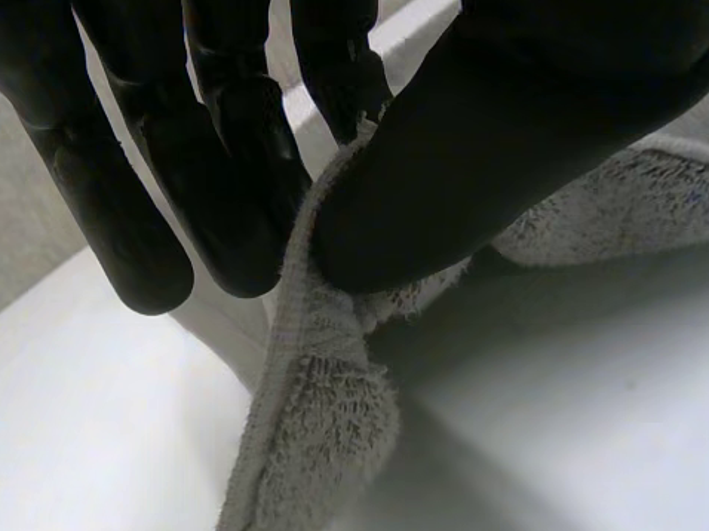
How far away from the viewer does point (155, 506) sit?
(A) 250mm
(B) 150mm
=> (A) 250mm
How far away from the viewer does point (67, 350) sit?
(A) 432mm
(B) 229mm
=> (A) 432mm
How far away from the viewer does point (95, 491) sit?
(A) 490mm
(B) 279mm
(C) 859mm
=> (B) 279mm
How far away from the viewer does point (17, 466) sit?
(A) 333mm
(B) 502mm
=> (A) 333mm
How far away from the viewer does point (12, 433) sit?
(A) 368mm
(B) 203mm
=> (A) 368mm
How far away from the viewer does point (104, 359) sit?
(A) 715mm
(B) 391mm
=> (B) 391mm
